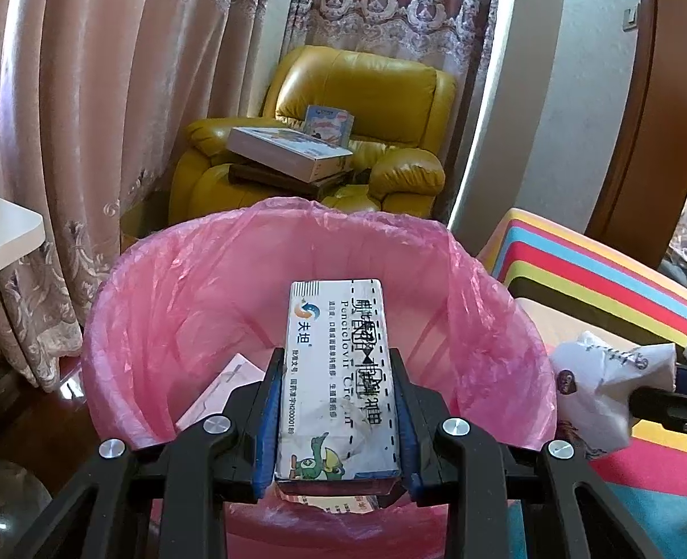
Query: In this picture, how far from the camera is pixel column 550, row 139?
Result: 1.15 metres.
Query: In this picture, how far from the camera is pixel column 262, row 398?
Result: 0.09 metres.
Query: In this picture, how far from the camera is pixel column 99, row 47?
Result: 0.58 metres.
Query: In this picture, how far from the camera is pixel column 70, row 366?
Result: 0.79 metres.
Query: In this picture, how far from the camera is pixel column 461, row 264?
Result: 0.21 metres.
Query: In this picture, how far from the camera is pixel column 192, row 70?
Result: 1.03 metres.
